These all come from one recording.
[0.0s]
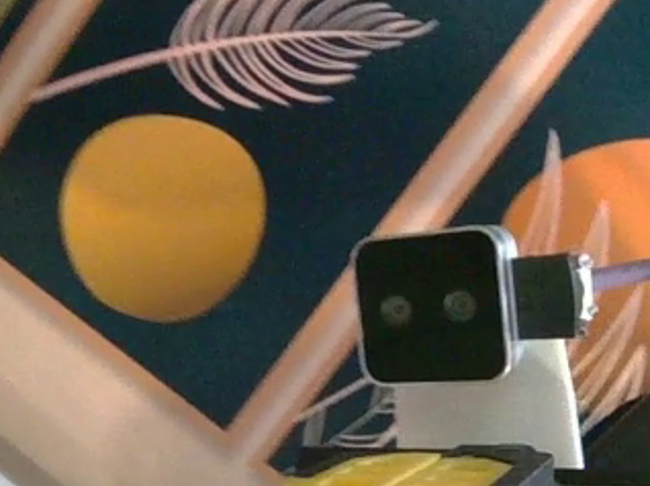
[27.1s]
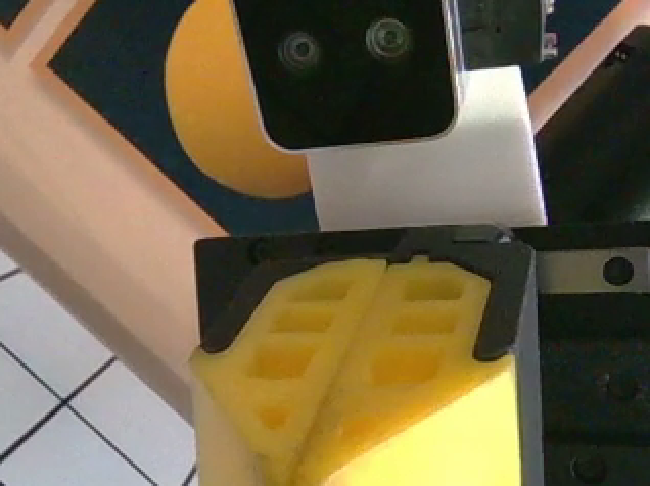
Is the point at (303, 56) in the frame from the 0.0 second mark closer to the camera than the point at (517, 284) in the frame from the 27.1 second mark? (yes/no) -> No
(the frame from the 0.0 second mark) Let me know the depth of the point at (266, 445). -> 68.3 cm
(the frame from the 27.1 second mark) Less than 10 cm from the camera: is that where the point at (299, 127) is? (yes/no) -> No
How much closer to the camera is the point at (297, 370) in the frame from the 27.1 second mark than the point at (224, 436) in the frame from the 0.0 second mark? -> 56.4 cm
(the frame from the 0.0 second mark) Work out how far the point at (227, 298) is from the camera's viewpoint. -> 68.6 cm
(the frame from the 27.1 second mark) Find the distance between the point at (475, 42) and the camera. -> 16.3 cm
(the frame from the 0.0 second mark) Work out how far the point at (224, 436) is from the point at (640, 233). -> 38.4 cm
